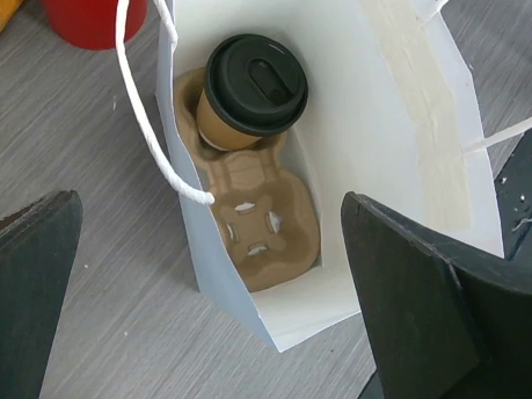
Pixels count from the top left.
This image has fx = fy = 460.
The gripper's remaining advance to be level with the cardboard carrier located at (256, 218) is 0.154 m.
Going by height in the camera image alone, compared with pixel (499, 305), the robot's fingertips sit higher.
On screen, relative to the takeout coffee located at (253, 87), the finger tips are lower.
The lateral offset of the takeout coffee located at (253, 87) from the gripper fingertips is 0.031 m right.
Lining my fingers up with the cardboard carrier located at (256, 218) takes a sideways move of 0.041 m right.
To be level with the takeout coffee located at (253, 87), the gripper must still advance 0.180 m.
